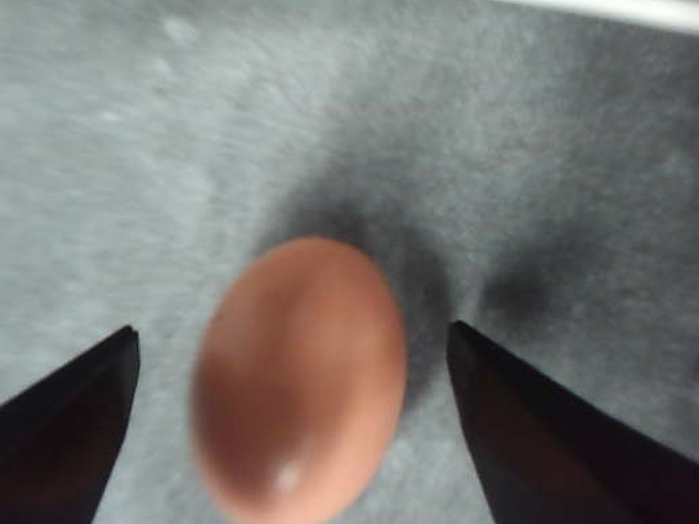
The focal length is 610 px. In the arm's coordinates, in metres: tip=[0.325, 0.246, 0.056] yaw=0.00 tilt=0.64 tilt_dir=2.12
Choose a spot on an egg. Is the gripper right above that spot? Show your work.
Egg: pixel (298, 382)
Spot straight below the gripper: (297, 343)
Error right in the picture ~ 0.004 m
Error up in the picture ~ -0.006 m
Picture right, in the arm's axes = (cos(yaw), sin(yaw)) = (cos(0.00), sin(0.00)) = (1.000, 0.000)
Picture up, in the arm's axes = (-sin(yaw), cos(yaw)) = (0.000, 1.000)
Move = error right * picture right + error up * picture up = 0.004 * (1.000, 0.000) + (-0.006) * (0.000, 1.000) = (0.004, -0.006) m
New position = tip + move = (0.325, 0.246) + (0.004, -0.006) = (0.329, 0.240) m
Length of the move = sqrt(0.004**2 + (-0.006)**2) = 0.007 m
Lined up (within 0.02 m)? 0.007 < 0.02, so yes
